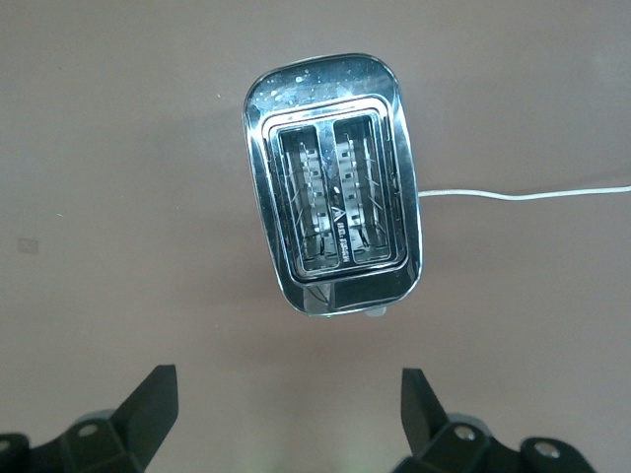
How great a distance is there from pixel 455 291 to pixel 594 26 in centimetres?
40.2

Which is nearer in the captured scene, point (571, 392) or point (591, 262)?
point (591, 262)

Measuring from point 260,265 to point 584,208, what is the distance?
48.4cm

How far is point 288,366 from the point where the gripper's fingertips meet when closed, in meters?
0.48

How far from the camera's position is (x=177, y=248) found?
0.57 meters

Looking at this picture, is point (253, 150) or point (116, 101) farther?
point (116, 101)

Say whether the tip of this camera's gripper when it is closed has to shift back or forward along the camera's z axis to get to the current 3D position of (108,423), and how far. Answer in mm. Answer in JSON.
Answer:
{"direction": "back", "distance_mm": 49}

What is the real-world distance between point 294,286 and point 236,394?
336 millimetres

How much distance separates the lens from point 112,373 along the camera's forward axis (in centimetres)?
61.7

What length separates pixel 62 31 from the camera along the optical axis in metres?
0.50

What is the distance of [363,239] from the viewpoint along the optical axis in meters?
0.39

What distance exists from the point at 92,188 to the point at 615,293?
804mm

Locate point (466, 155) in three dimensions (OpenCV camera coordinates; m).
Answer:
(0.211, -0.117, 0.539)

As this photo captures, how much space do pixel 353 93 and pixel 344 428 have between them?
21.33 inches

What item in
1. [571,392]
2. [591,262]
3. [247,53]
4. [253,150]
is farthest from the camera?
[571,392]

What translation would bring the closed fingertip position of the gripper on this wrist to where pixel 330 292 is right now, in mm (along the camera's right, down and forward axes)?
(24, -4, 226)

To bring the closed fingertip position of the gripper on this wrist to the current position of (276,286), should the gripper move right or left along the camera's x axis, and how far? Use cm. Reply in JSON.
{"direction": "left", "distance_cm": 5.2}

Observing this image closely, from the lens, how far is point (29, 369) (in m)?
0.61

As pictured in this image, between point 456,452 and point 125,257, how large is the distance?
0.58m

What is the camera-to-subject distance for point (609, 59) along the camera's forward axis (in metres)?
0.51

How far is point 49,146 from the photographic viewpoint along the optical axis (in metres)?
0.54

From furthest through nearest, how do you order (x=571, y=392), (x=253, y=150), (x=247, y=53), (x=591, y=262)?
(x=571, y=392)
(x=591, y=262)
(x=247, y=53)
(x=253, y=150)

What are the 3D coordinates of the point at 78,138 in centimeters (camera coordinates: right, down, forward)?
(-33.8, -14.1, 53.4)

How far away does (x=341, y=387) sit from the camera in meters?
0.62

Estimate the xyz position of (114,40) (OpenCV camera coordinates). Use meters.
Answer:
(-0.272, -0.264, 0.505)

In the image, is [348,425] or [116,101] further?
[348,425]

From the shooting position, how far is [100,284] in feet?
1.91
